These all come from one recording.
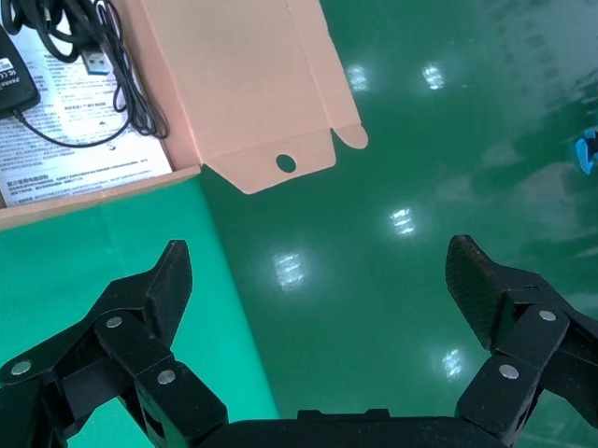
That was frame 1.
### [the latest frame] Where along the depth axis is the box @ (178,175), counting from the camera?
36.1 cm

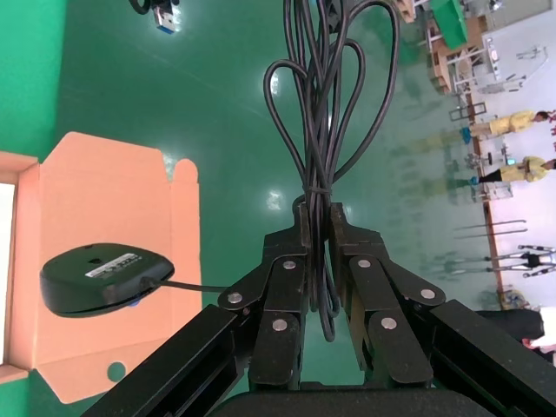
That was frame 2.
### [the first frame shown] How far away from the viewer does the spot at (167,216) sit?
40.5 cm

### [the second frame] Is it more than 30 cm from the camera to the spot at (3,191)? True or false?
True

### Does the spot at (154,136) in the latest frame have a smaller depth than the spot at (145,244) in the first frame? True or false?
False

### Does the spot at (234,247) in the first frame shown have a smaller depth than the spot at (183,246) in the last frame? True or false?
True

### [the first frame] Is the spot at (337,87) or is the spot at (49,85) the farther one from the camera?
The spot at (337,87)

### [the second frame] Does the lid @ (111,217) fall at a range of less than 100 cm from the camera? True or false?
True

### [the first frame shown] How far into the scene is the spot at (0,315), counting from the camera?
31.1 cm

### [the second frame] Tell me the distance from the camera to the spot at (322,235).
14.7 cm

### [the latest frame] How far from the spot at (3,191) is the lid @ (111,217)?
11.8 cm

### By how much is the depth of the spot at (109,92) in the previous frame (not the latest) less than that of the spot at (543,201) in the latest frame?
318.7 cm

